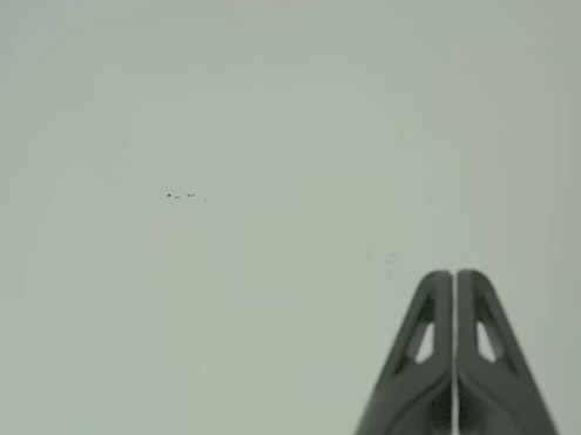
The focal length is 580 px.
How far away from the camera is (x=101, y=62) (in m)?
0.689

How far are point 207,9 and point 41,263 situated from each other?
0.401m

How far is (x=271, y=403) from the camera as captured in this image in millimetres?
805

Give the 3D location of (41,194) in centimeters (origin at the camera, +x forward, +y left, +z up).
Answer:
(78.3, 28.5, 2.6)

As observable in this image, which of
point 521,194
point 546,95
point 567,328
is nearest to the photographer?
point 546,95

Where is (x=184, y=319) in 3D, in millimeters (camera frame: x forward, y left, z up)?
(779, 128, -129)

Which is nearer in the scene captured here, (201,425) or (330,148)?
(330,148)

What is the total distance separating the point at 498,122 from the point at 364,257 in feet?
0.760

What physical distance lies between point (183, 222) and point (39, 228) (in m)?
0.202

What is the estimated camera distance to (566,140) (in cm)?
58.5

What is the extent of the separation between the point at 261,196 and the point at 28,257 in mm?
320

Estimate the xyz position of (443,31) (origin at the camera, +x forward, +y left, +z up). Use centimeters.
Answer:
(57.3, -15.1, 18.8)

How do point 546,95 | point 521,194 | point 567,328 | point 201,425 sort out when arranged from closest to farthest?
1. point 546,95
2. point 521,194
3. point 567,328
4. point 201,425

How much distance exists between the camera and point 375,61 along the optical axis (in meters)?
0.609

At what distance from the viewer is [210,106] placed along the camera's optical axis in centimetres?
68.0

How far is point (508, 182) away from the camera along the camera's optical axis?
2.062 feet

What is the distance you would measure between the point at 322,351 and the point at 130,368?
268 millimetres

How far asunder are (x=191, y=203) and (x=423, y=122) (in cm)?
28.3

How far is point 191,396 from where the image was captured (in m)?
0.839

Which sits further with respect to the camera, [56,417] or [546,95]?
[56,417]

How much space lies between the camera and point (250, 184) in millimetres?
711

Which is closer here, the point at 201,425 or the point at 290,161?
the point at 290,161

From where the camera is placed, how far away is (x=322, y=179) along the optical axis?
0.688 meters
